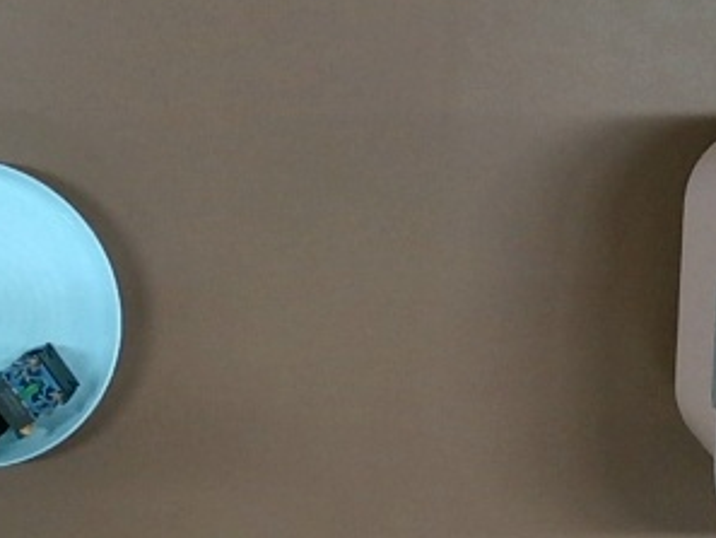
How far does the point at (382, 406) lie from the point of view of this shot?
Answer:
~22.4 in
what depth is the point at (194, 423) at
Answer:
~22.4 in
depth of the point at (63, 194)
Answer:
~21.5 in
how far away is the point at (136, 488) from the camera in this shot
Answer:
~22.6 in
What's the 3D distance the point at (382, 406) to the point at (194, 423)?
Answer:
~4.5 in
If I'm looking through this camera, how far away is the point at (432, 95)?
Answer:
~21.4 in
